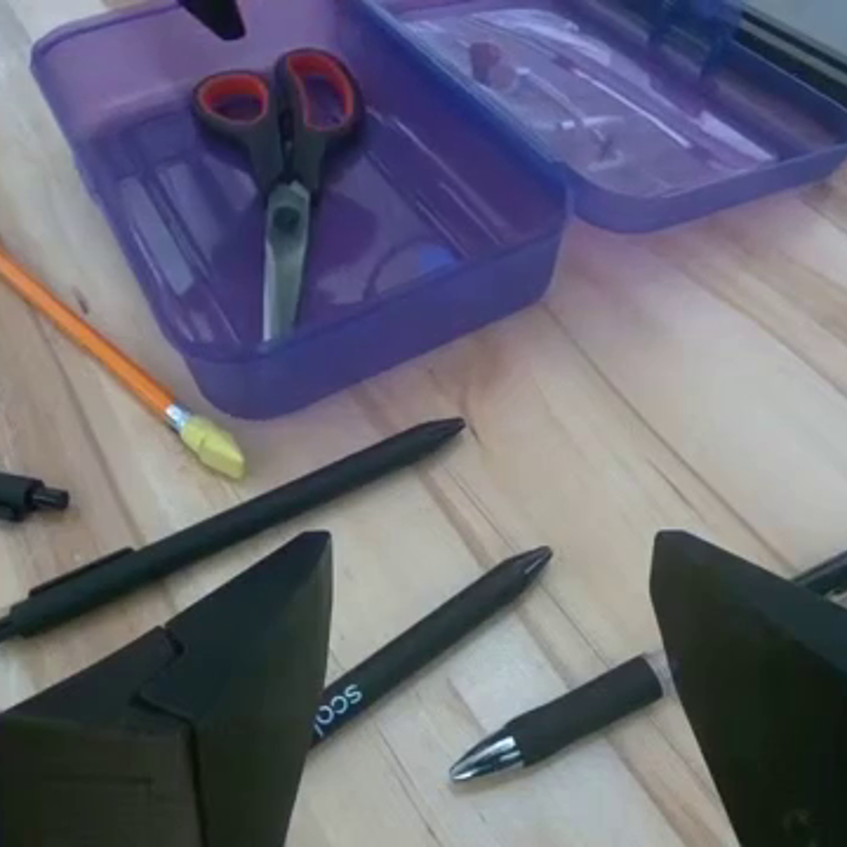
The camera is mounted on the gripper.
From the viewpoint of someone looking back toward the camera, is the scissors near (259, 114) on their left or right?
right
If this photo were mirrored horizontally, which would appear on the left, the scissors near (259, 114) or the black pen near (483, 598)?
the black pen
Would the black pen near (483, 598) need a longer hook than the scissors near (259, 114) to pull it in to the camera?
no
